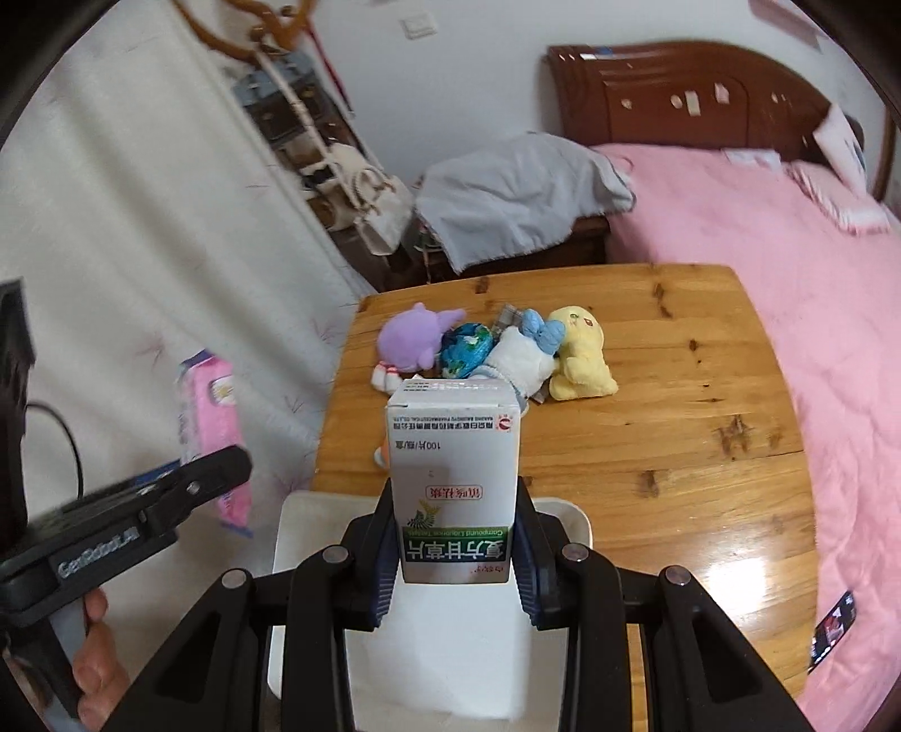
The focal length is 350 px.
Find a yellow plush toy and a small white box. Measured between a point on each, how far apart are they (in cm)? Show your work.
Yellow plush toy: at (580, 374), depth ~ 34.4 cm
Small white box: at (451, 433), depth ~ 9.5 cm
Offset in the image plane ~ 13.5 cm
Depth offset = 34.4 - 9.5 = 24.9 cm
Distance = sqrt(offset in the image plane**2 + depth offset**2) = sqrt(13.5**2 + 24.9**2) = 28.3 cm
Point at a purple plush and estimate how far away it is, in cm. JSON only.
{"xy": [408, 344], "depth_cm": 42.9}
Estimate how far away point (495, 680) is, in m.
0.26
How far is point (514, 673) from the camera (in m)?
0.26
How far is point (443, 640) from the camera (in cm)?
29.9
